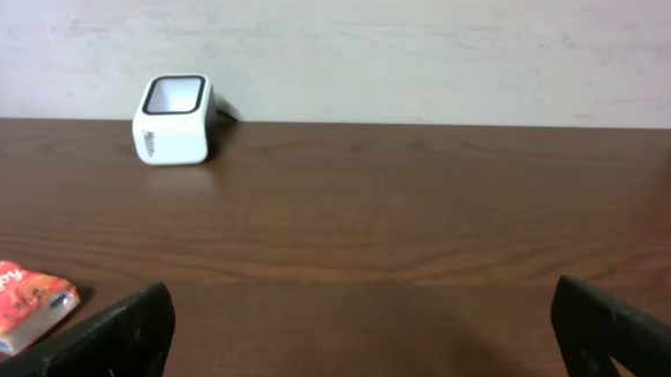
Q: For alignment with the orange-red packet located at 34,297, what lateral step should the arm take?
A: Left: 8.8 inches.
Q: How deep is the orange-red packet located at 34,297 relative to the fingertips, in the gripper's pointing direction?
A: 5.0 inches.
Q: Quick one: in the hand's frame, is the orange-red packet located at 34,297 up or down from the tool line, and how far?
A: Down: 4.3 inches.
